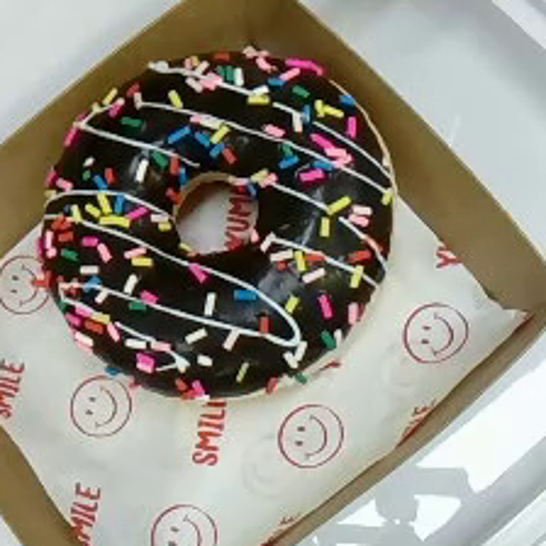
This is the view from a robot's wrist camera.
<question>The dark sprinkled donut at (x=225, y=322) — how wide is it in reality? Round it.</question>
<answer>9 cm.</answer>
